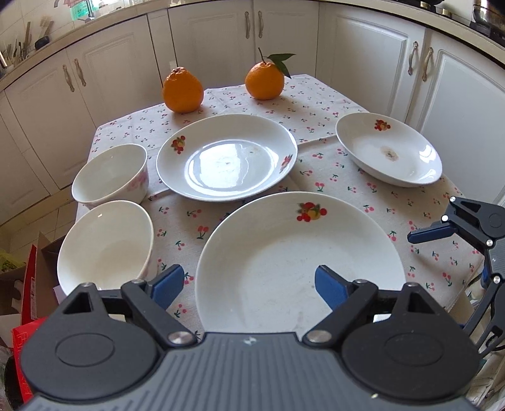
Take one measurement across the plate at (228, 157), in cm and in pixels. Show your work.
Real size: about 17.8 cm
Edges: (157, 167), (297, 148)
Size in the image = sqrt((297 - 157)^2 + (167 - 148)^2) = 141 px
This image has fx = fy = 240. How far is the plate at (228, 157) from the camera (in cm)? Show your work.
Distance from the camera = focal length * real size / size in the image = 240 * 17.8 / 141 = 30.3 cm
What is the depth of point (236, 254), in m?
0.214
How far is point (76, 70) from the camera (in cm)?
65.5
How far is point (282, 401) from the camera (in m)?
0.035
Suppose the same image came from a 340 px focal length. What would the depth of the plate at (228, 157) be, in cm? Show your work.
Distance from the camera = focal length * real size / size in the image = 340 * 17.8 / 141 = 42.9 cm
